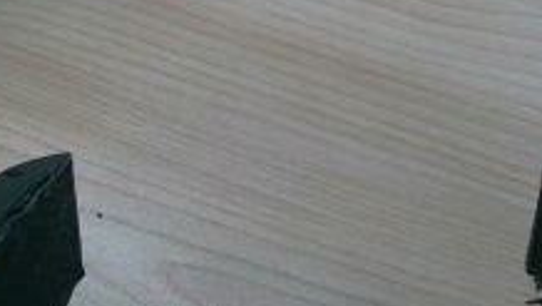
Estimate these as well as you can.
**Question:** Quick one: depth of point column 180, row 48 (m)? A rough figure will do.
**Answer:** About 0.16 m

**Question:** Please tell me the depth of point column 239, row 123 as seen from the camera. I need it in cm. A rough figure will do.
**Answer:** About 15 cm

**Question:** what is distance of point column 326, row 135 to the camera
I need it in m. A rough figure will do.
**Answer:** About 0.15 m

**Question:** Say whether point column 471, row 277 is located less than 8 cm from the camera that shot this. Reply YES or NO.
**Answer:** NO

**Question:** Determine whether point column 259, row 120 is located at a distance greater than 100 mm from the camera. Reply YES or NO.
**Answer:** YES

